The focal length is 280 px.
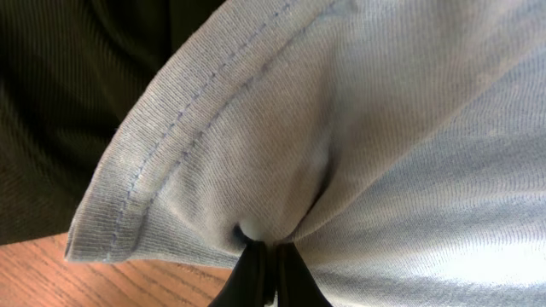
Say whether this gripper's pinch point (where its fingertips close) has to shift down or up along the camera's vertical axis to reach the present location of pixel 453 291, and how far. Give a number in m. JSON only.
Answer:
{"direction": "down", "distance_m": 0.018}

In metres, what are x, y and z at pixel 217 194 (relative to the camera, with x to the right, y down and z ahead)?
(-0.018, 0.013, 0.087)

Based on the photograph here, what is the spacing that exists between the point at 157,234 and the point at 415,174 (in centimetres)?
8.8

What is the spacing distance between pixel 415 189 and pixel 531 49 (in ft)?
0.16

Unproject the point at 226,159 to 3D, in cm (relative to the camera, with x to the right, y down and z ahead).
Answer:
(-1.4, 0.2, 8.3)

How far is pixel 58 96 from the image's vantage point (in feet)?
0.25

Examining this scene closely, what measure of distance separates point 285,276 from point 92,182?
6.2 cm

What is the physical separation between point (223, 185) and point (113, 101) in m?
0.04

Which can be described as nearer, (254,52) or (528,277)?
(254,52)

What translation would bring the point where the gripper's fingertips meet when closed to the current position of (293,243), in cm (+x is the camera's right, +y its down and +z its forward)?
(0.7, -0.3, 0.1)

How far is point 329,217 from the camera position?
0.307 ft

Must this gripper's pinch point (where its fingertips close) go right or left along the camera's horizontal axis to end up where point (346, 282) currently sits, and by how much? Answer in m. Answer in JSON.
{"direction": "right", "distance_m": 0.028}

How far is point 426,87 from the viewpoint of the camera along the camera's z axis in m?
0.08

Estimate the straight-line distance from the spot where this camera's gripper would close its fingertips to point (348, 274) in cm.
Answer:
3.1

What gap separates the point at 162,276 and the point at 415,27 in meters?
0.12

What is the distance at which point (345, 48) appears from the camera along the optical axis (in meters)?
0.08

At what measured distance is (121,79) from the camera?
0.07m

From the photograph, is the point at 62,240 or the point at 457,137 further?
the point at 62,240

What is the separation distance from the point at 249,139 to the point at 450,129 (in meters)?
0.06

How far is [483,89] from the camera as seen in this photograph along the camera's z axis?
3.05 inches

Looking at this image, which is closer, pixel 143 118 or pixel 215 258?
pixel 143 118

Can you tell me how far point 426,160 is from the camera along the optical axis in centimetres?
8.6

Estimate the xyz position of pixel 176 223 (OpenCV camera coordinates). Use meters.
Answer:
(-0.033, 0.023, 0.094)

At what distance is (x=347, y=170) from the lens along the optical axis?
87 millimetres

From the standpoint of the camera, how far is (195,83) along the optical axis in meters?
0.07
